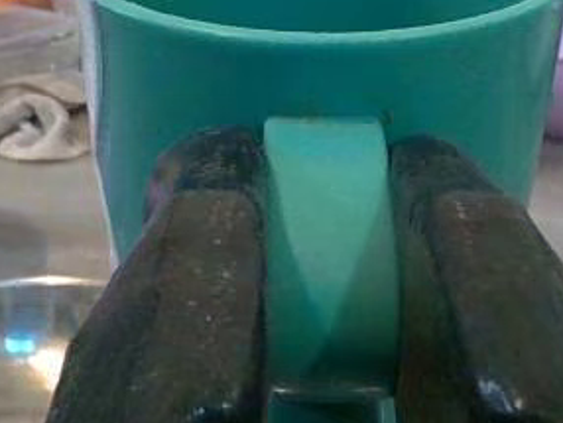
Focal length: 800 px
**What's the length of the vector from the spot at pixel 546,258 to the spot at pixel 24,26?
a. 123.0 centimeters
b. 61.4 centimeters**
b

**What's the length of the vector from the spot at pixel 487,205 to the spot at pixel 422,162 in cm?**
1.4 centimeters

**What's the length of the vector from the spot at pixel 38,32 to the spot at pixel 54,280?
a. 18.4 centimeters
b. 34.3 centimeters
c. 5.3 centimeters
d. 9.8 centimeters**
b

